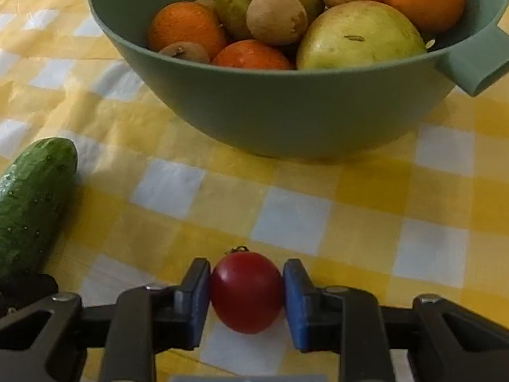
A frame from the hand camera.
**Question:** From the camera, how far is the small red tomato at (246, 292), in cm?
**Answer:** The small red tomato at (246, 292) sits about 13.4 cm away.

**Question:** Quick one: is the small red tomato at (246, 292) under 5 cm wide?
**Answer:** yes

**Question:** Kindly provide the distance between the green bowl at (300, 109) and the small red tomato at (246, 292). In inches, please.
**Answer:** Estimated: 2.5 in.

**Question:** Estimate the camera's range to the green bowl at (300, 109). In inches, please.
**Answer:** Its depth is about 5.5 in.

